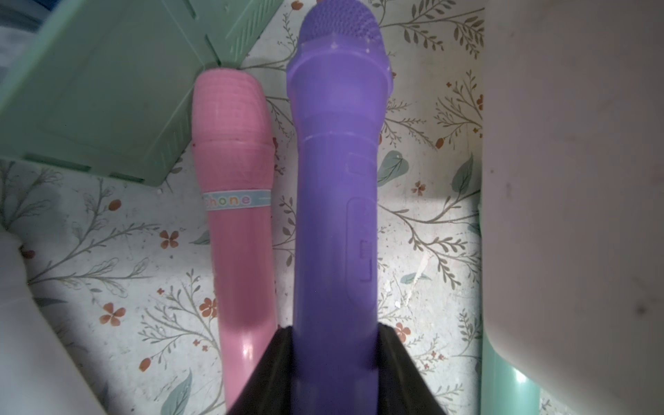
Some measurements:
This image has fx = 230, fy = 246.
As far as I can tell, the pink microphone near (x=233, y=161) is 12.0 cm from the camera.
A straight line from the pink microphone near (x=233, y=161) to pixel (x=286, y=182) would be 4.9 cm long.
Pixel (x=205, y=84) is at a depth of 12.0 cm.
